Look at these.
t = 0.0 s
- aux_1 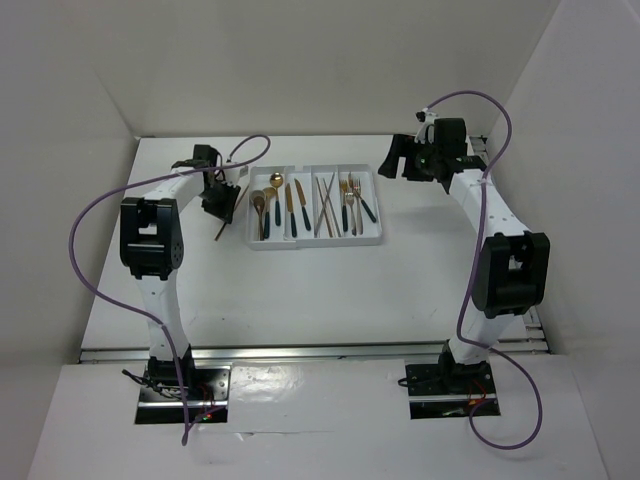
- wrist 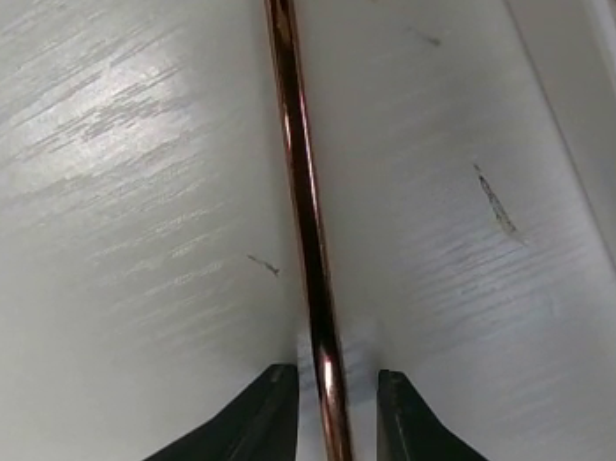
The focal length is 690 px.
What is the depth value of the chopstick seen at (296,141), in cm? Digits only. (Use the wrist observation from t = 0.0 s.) 12.7
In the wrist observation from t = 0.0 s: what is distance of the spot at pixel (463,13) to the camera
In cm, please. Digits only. 12.0
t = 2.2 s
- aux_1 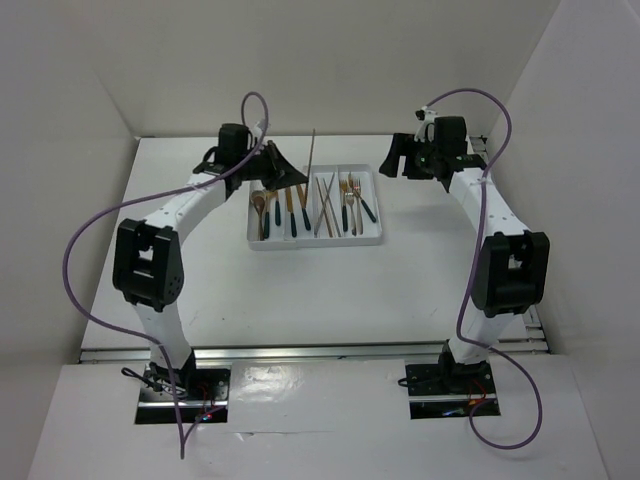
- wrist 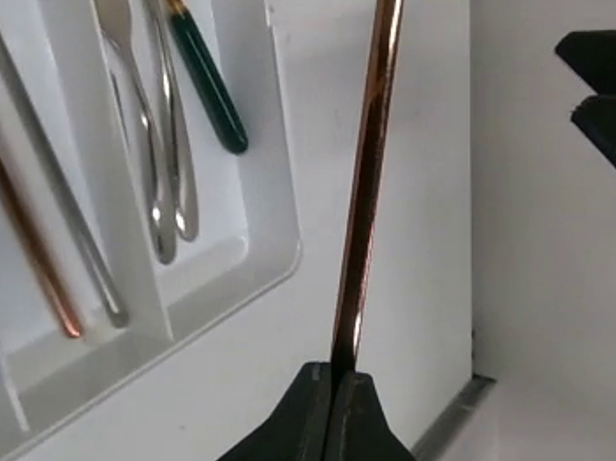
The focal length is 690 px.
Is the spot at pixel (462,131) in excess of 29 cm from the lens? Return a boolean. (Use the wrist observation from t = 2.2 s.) True
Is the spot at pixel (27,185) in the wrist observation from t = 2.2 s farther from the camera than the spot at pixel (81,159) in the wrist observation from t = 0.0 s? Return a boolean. True
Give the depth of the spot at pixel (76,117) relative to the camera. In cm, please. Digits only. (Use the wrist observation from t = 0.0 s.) 12.8
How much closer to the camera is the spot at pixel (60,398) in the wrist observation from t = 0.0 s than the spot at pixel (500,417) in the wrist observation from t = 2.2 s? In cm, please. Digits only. 69.5
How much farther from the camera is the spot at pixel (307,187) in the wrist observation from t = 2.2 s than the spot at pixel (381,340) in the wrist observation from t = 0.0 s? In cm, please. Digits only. 32.6
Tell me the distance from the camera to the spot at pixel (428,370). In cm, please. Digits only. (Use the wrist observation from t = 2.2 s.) 67.3
